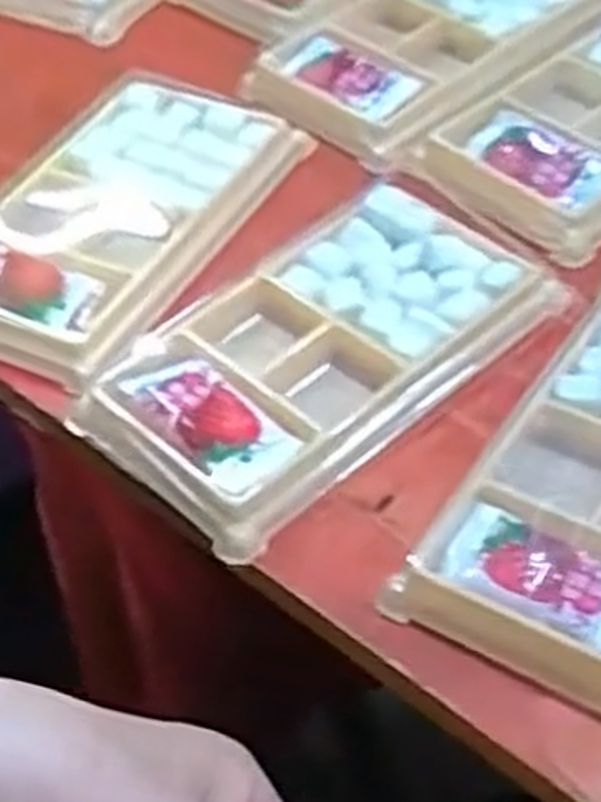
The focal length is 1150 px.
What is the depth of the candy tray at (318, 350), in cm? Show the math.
Edges: (151, 489), (472, 231)
True size ≈ 12.4 cm
Size in pixels = √((472 - 151)² + (489 - 231)²) = 412 px
Depth = focal length × true size / size in pixels = 1150 × 12.4 / 412 = 34.6 cm
